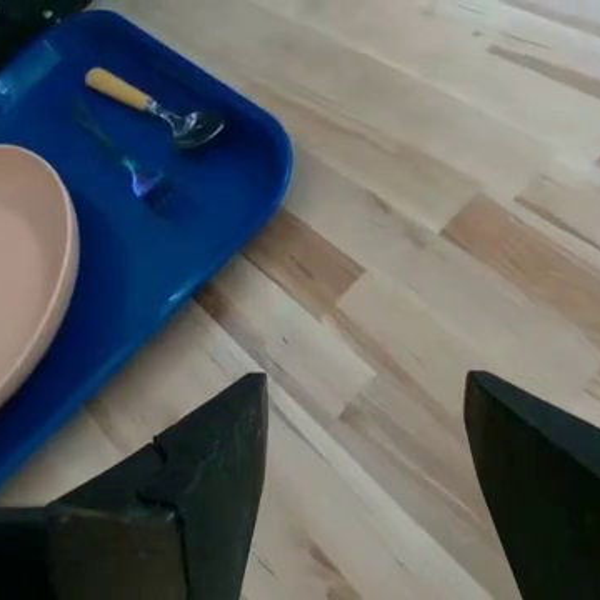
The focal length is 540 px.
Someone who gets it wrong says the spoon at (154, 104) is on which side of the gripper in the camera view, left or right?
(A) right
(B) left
A
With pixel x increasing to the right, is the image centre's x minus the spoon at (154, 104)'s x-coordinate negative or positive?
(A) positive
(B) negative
A
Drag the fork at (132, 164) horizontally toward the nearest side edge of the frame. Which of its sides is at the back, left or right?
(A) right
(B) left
A
